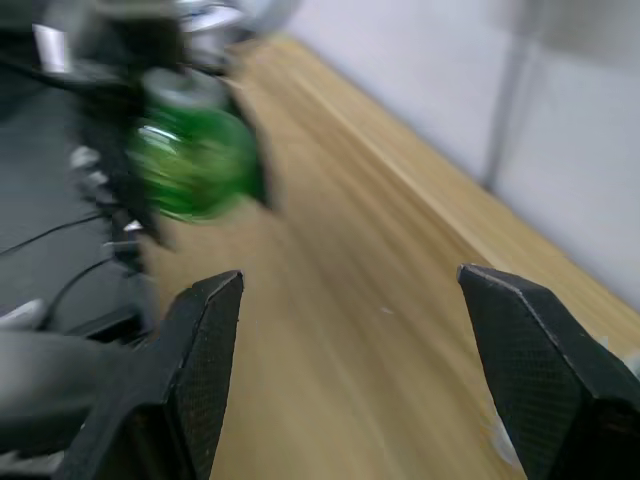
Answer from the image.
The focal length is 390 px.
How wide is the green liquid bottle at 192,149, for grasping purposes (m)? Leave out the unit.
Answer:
0.049
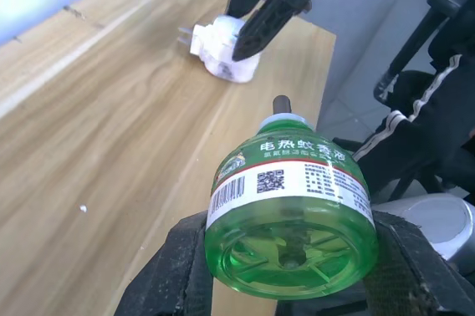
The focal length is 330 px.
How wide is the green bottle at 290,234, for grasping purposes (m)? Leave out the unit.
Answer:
0.047
